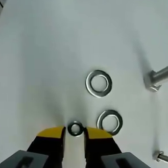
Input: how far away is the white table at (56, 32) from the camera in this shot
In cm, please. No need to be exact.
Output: 15cm
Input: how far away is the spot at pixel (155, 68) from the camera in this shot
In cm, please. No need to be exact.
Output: 16cm
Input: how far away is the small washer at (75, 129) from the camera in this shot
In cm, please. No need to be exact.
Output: 12cm
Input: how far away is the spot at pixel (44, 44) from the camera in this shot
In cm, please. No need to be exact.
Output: 14cm
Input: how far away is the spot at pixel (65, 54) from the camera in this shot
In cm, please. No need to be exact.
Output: 14cm
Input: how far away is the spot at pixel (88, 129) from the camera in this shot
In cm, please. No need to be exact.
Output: 10cm
